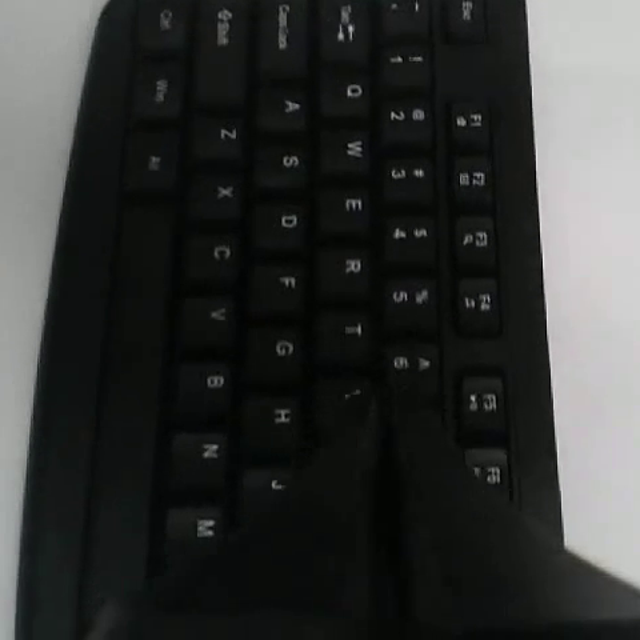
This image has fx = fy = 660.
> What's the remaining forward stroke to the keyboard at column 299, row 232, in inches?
Around 3.3 in forward.
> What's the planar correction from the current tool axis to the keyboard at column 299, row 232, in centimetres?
It's 2.3 cm left and 2.4 cm up.
